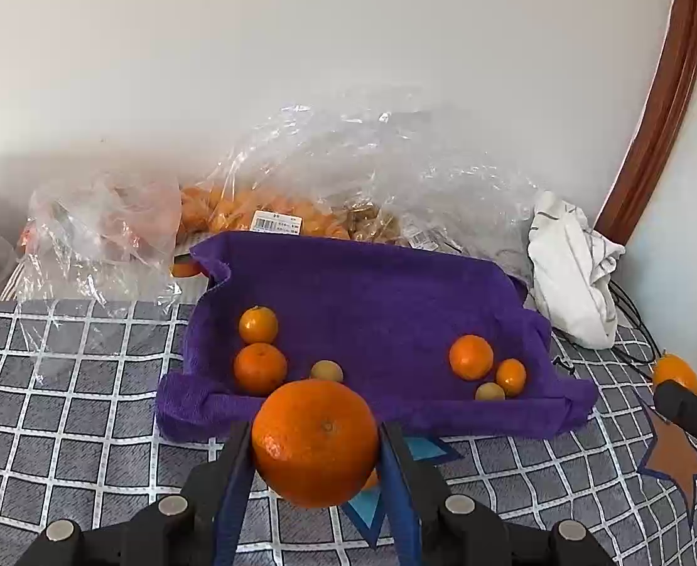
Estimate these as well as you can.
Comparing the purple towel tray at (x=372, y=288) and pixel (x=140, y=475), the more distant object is the purple towel tray at (x=372, y=288).
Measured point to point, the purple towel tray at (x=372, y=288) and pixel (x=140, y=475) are 295 mm apart.
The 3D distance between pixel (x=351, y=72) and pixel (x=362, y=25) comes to 67 mm.
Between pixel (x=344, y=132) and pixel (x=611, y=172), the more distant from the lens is pixel (x=611, y=172).
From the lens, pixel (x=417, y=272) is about 443 mm away.
